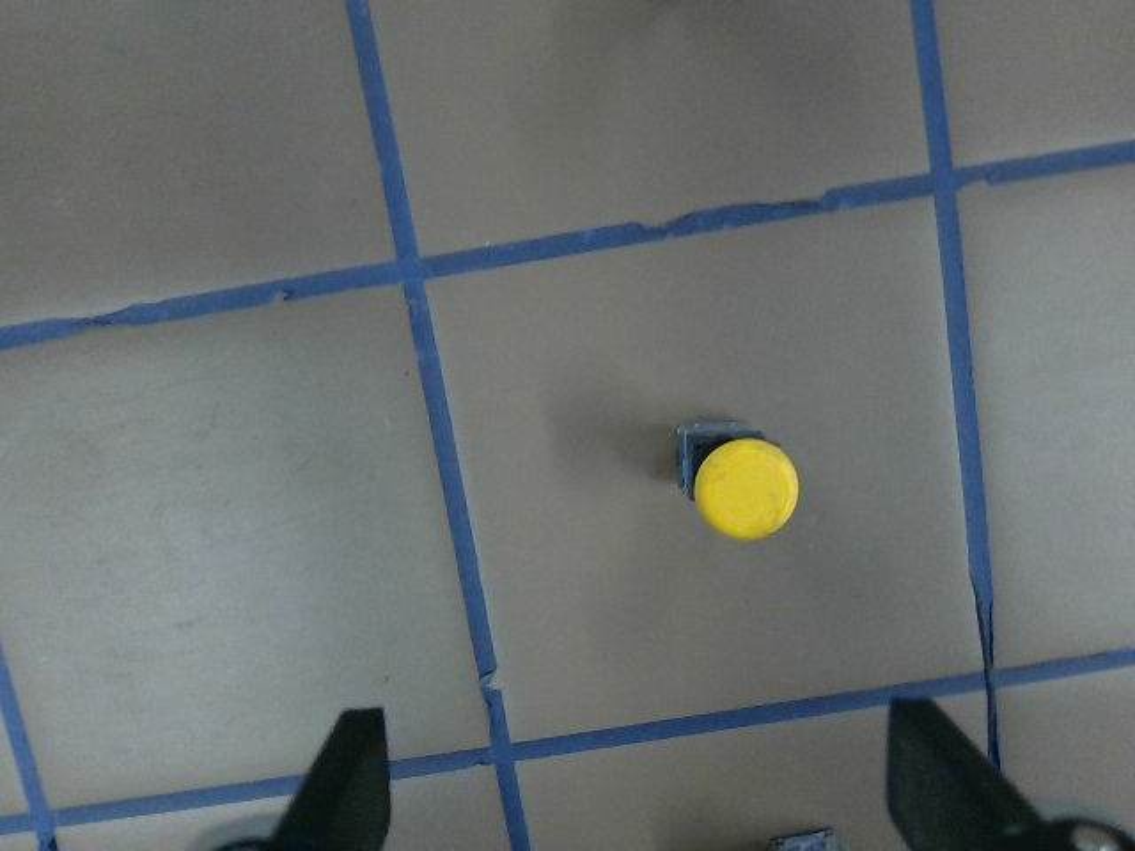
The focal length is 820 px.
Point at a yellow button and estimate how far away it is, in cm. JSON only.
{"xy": [747, 486], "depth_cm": 30.6}
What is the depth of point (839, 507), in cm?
38.7
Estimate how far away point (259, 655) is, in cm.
40.3
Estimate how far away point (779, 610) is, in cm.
39.6
